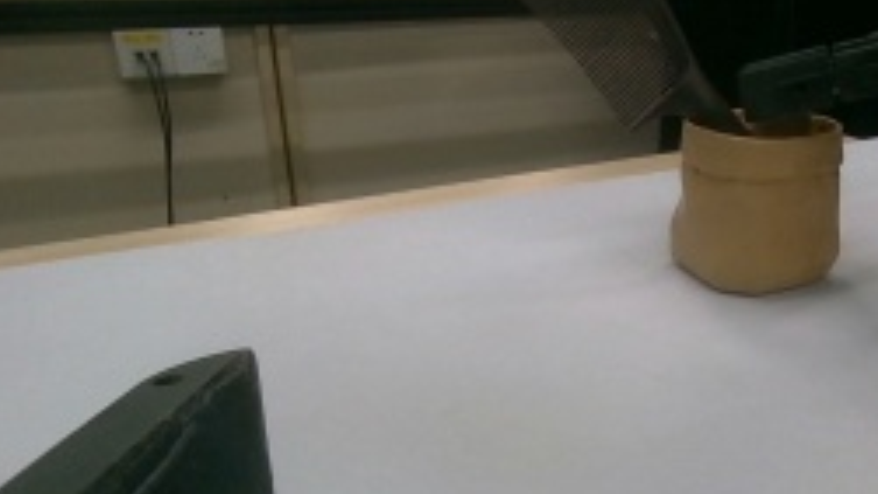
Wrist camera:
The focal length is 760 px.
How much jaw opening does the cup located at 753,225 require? ~7.5 cm.
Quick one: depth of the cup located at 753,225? ~35.7 cm.
